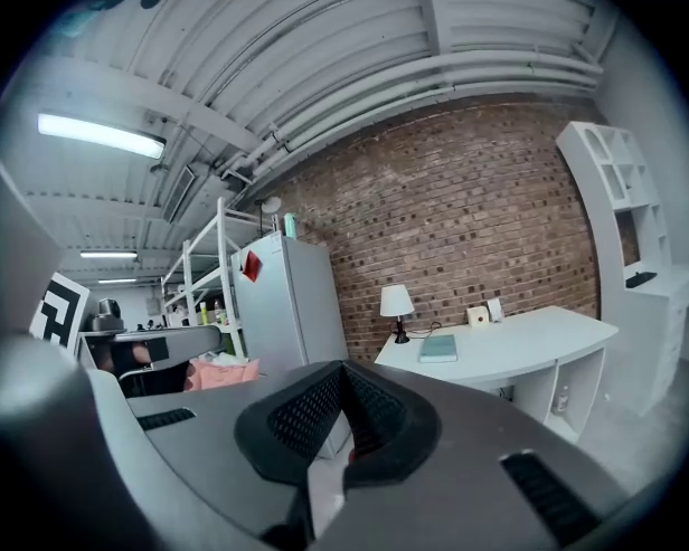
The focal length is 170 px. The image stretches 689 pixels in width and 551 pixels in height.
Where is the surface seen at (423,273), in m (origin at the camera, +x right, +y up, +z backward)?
(0.541, 0.016, -1.089)

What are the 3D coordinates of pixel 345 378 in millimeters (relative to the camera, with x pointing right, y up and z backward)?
(0, -67, -99)

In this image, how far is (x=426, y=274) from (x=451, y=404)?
1156 mm

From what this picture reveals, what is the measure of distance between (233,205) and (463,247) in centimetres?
241.2

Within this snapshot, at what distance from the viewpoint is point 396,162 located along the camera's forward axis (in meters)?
1.124

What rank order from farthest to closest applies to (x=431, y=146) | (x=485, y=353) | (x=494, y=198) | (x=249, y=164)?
1. (x=249, y=164)
2. (x=431, y=146)
3. (x=494, y=198)
4. (x=485, y=353)

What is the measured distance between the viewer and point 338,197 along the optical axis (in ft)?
4.392

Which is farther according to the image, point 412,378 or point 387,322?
point 387,322

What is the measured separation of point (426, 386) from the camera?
0.067 meters

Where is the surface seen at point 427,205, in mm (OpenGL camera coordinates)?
(580, 494, -1054)

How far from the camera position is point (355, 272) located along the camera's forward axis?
130.1cm

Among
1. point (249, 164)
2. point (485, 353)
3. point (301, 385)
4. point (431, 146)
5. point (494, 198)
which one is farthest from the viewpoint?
point (249, 164)

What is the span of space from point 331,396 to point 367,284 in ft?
3.892

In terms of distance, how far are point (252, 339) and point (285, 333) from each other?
12.37 inches

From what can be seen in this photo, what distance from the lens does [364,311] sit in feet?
4.199

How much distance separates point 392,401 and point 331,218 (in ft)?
4.662

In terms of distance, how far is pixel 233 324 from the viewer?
986 mm

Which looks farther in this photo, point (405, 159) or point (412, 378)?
point (405, 159)

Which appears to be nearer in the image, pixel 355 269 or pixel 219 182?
pixel 355 269

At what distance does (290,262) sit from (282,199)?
1.088 metres

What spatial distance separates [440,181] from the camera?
1.006 metres

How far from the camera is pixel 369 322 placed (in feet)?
4.135

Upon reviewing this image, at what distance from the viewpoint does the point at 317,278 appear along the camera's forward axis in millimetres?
1094
